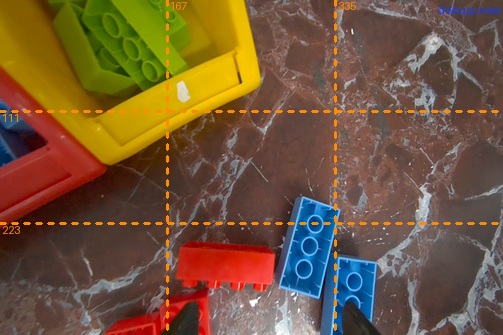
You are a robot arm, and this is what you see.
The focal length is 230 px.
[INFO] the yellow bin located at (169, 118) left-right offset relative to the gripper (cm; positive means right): -6.7
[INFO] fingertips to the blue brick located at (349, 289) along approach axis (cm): 6.0
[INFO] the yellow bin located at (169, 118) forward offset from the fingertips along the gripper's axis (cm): 9.3
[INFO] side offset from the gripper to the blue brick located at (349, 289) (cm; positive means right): +6.0
